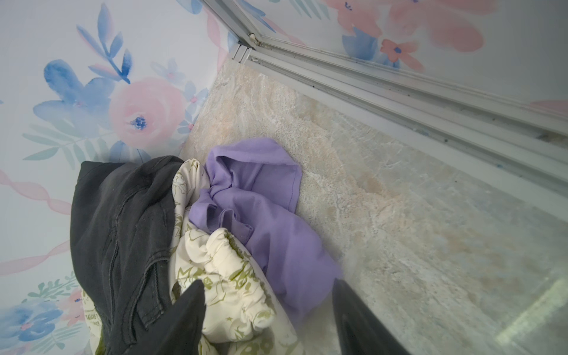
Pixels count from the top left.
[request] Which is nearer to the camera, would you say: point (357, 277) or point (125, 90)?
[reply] point (357, 277)
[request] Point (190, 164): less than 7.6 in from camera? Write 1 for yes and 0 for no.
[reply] 0
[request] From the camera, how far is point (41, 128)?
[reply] 12.9 in
